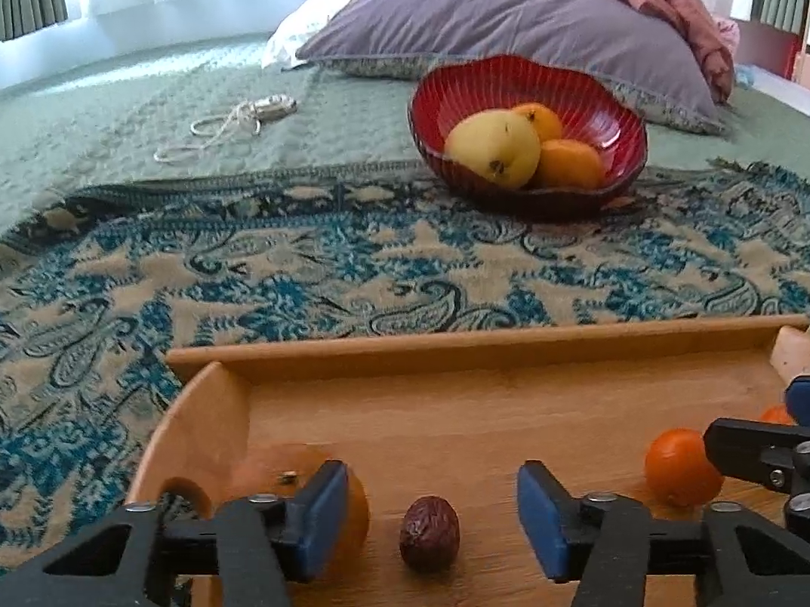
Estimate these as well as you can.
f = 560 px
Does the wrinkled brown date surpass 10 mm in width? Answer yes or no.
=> yes
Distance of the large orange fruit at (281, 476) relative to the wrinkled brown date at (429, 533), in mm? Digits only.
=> 58
